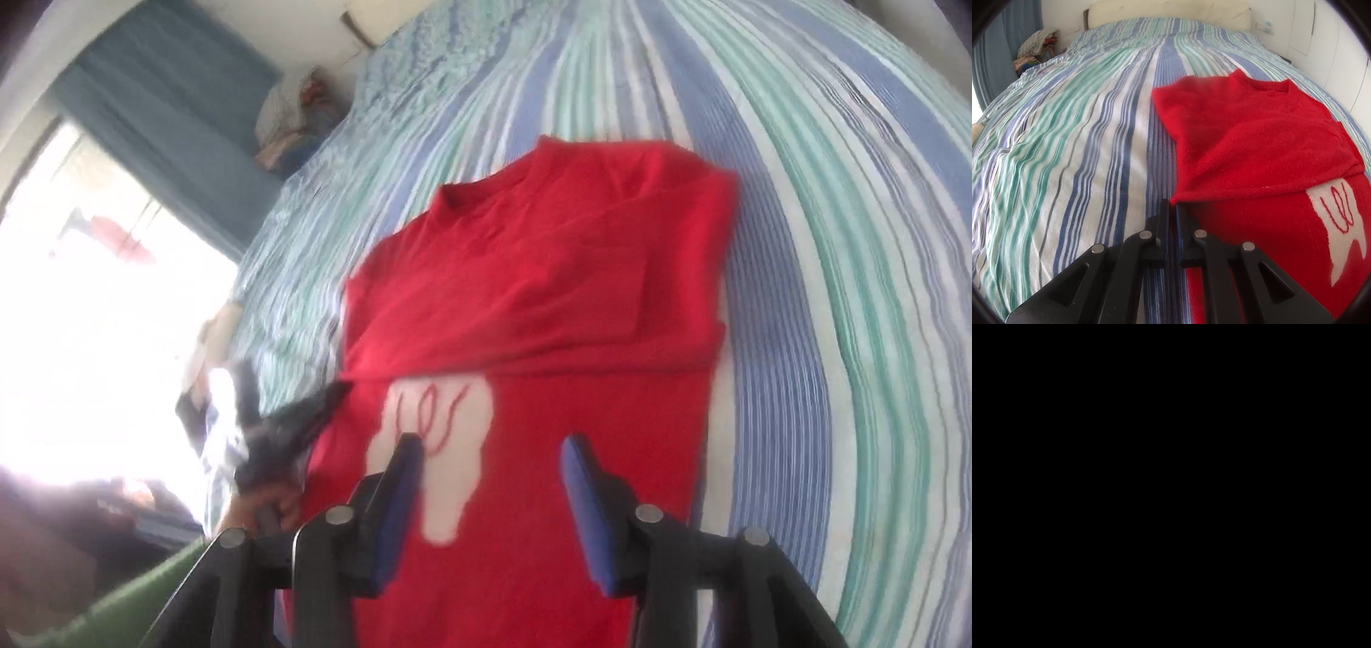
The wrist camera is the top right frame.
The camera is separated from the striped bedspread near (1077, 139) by 0.130m.
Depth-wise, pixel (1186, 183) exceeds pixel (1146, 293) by 0.039m.
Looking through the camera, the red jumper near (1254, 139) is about 0.121m away.
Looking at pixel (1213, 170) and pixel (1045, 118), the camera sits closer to pixel (1213, 170).
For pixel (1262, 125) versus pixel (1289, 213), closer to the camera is pixel (1289, 213).
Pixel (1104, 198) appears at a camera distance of 0.095m.
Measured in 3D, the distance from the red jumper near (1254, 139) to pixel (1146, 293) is 0.143m.
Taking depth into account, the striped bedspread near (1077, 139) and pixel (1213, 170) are 0.127m apart.
